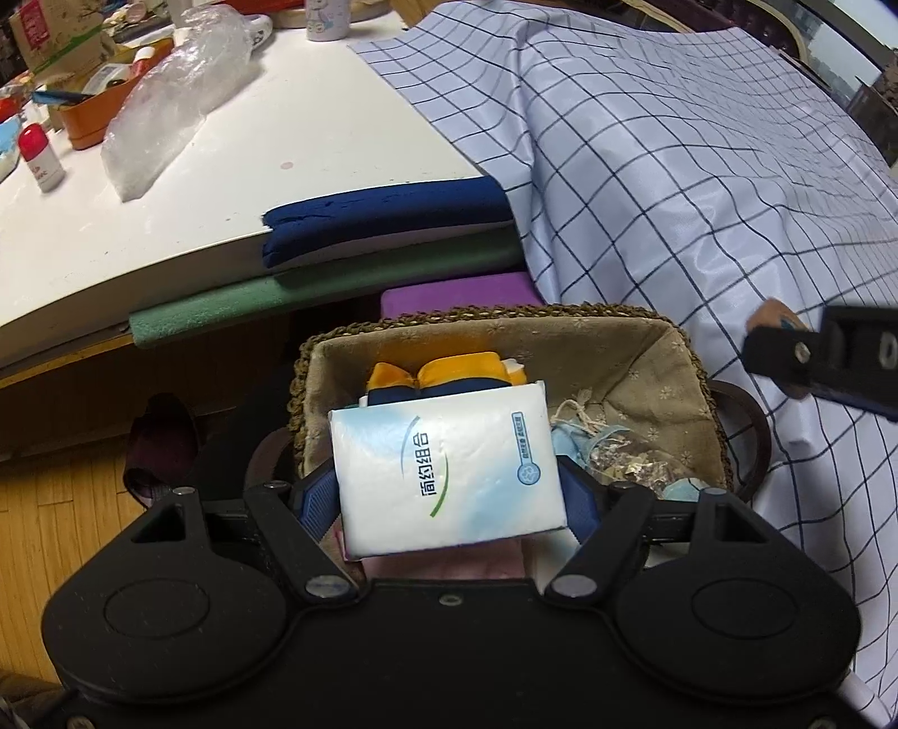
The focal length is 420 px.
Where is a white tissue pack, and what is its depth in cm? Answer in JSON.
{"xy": [450, 469], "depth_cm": 12.3}
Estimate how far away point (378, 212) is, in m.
0.282
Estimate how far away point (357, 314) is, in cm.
34.7
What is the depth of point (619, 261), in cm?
27.3
